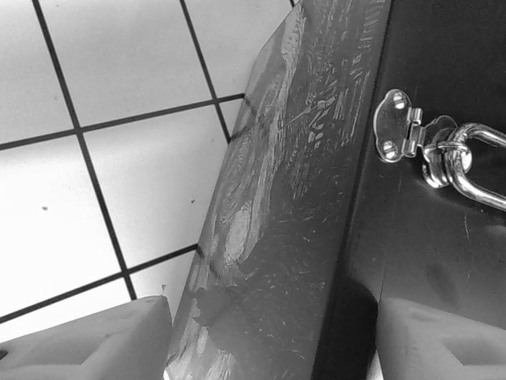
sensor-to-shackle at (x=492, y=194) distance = 110 millimeters
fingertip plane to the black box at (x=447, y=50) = 61 millimeters
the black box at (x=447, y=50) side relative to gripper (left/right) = Right
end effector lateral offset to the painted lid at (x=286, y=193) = Right by 6 millimeters
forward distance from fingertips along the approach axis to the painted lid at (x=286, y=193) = 52 millimeters
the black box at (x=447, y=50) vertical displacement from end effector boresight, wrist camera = Up by 60 millimeters
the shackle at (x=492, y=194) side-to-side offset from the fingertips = Right by 69 millimeters
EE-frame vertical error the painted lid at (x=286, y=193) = Up by 9 millimeters
